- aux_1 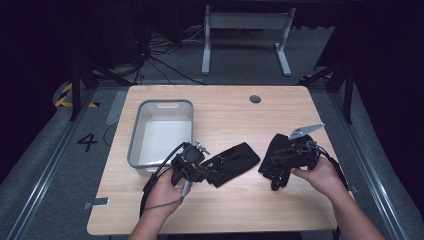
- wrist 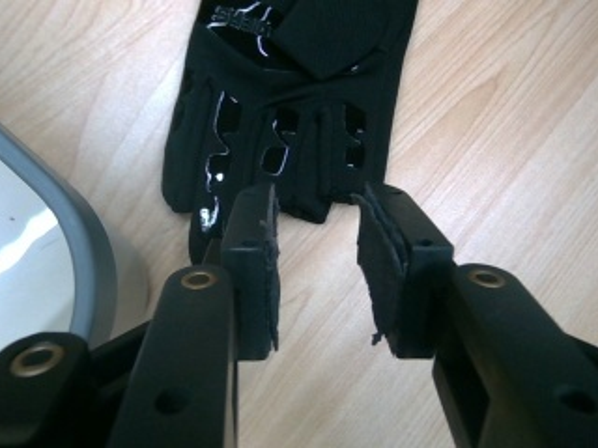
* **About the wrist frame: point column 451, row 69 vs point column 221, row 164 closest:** point column 221, row 164
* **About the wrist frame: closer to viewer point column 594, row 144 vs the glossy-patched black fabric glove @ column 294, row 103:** the glossy-patched black fabric glove @ column 294, row 103
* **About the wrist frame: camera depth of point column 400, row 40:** 0.20 metres
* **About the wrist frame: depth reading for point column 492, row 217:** 0.20 metres
